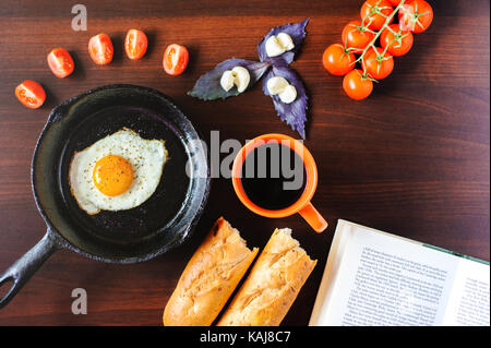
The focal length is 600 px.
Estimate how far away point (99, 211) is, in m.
0.610
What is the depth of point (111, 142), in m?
0.610
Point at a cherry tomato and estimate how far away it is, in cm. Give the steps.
Pixel: (396, 40)
Edge pixels: (382, 33), (410, 48)
Span in pixels = sqrt((410 - 382)^2 + (48 - 33)^2) = 32 px
Actual span ≈ 3.2 cm
Distance = focal length * actual span / span in pixels = 600 * 3.2 / 32 = 60.0 cm
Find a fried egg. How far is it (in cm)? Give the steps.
Pixel: (117, 171)
Edge pixels: (72, 193), (166, 150)
Span in pixels = sqrt((166 - 72)^2 + (193 - 150)^2) = 103 px
Actual span ≈ 10.4 cm
Distance = focal length * actual span / span in pixels = 600 * 10.4 / 103 = 60.6 cm
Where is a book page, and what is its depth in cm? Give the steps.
Pixel: (387, 282)
Edge pixels: (331, 285), (453, 278)
Span in pixels = sqrt((453 - 331)^2 + (285 - 278)^2) = 122 px
Actual span ≈ 12.6 cm
Distance = focal length * actual span / span in pixels = 600 * 12.6 / 122 = 62.0 cm
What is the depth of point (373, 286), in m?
0.619
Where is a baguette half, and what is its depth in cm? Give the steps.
Pixel: (210, 277)
Edge pixels: (178, 325), (238, 231)
Span in pixels = sqrt((238 - 178)^2 + (325 - 231)^2) = 112 px
Actual span ≈ 10.7 cm
Distance = focal length * actual span / span in pixels = 600 * 10.7 / 112 = 57.3 cm
